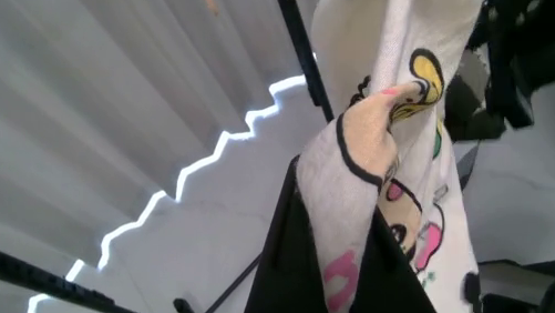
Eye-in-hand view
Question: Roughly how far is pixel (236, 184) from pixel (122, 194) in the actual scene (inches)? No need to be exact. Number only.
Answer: 17

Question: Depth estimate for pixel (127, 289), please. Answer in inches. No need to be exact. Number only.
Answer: 53

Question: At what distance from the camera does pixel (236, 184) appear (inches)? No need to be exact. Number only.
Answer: 58

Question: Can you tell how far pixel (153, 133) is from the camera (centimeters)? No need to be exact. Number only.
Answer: 128

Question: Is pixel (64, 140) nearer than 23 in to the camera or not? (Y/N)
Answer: N

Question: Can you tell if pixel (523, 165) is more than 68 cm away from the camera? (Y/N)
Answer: Y

